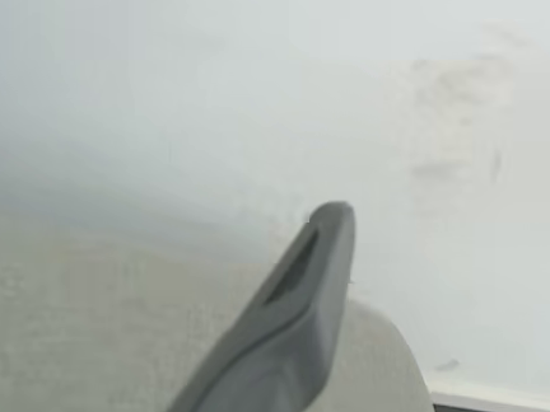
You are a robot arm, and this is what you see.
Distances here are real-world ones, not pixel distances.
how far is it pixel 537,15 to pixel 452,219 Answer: 8.8 in
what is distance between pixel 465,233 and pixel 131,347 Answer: 14.8 in
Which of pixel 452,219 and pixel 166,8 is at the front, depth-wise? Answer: pixel 166,8
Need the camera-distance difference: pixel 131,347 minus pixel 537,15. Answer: -4.6 in
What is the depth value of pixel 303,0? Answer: 18.7 in
